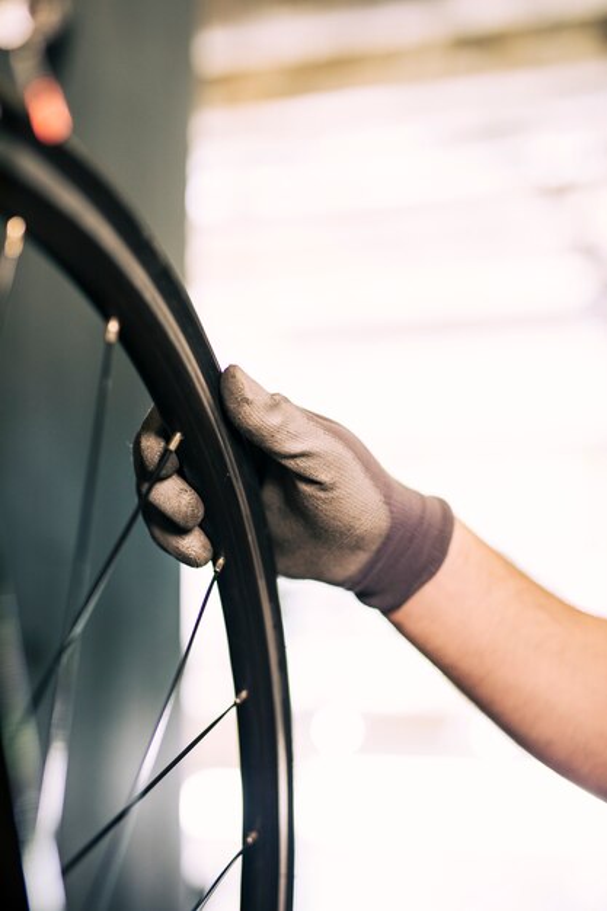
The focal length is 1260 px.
Distance of the knitted glove cuff from camera < 340 mm? Answer yes or no.
no

Depth estimate for point (270,649), please. Measure in mm. Leave out the unit.
603

Estimate how far from the lens the gray work glove is. Measure in mm. Leave out the unit.
688

